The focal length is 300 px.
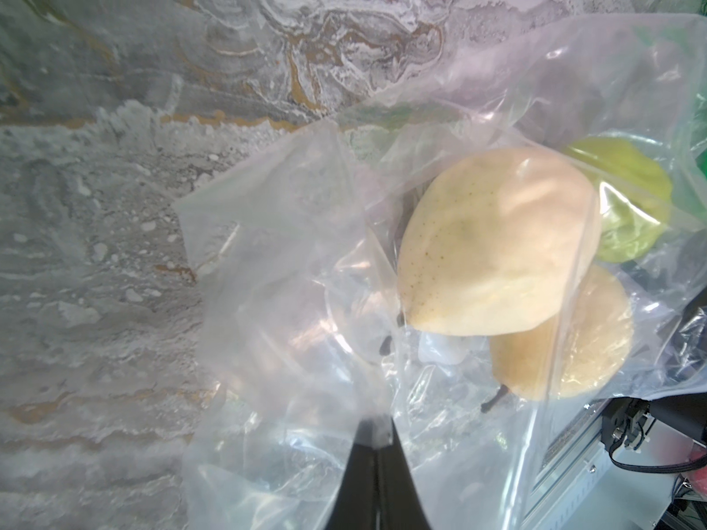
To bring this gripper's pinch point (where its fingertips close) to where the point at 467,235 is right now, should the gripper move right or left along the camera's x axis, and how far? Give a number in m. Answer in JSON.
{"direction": "right", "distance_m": 0.036}

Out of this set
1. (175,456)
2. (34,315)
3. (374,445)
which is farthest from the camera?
(175,456)

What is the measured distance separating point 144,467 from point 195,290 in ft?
0.237

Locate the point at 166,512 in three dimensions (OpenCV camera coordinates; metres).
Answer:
(-0.080, 0.101, 0.137)

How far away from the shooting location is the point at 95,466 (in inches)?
4.76

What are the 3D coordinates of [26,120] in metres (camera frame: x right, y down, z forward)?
(-0.092, -0.038, 0.091)

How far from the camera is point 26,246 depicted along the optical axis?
9.8cm

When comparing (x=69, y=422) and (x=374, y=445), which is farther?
(x=69, y=422)

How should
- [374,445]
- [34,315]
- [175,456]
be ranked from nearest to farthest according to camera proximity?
[374,445], [34,315], [175,456]

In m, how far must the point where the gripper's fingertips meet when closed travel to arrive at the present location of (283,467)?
0.085

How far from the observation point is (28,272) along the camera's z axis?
0.327ft

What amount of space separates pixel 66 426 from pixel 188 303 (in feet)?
0.180

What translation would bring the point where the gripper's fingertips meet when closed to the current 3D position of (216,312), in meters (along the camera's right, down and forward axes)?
(-0.062, -0.031, 0.029)

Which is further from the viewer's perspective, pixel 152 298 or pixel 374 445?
pixel 152 298

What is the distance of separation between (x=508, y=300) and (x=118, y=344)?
143 mm

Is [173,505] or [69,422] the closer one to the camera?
[69,422]

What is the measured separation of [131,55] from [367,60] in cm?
8.3

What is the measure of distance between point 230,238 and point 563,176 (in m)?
0.128

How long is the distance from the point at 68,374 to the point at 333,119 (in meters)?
0.129

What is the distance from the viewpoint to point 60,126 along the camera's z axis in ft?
0.310

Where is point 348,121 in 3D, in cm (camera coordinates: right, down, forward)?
(-0.2, -5.8, 12.8)

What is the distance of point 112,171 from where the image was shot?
10.2cm

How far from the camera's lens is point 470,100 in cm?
15.2

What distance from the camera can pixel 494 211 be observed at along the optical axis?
0.350ft

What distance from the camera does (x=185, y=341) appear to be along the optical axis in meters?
0.123

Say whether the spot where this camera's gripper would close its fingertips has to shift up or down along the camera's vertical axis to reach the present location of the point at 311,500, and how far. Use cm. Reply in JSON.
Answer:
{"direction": "down", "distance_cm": 7.1}

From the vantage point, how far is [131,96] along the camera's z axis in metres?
0.099
